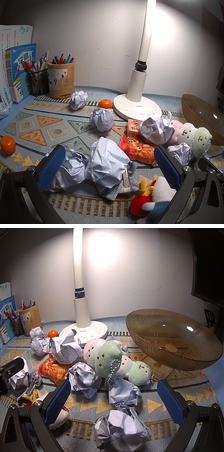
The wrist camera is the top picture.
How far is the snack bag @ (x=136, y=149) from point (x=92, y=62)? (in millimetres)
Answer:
328 millimetres
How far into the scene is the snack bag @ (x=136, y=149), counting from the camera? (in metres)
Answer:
0.180 metres
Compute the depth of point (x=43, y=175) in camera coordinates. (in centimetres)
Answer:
5.8 centimetres
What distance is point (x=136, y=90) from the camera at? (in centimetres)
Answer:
32.6 centimetres
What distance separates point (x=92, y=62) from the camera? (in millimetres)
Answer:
356 millimetres
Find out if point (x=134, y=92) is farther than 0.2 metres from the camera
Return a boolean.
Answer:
true
